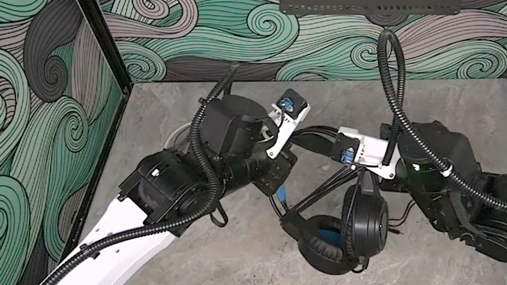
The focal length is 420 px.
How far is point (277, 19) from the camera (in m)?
1.141
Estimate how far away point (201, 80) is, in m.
1.280
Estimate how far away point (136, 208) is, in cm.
43.3
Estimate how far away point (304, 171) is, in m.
1.049
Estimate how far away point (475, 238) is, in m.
0.433
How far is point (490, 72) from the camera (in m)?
1.273
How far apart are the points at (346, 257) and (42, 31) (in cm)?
79.6
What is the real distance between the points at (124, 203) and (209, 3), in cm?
75.2
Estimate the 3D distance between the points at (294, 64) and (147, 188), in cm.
83.7
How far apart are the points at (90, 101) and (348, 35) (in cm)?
70.9
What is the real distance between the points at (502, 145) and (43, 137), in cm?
110.2
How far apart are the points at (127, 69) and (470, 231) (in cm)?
110.0
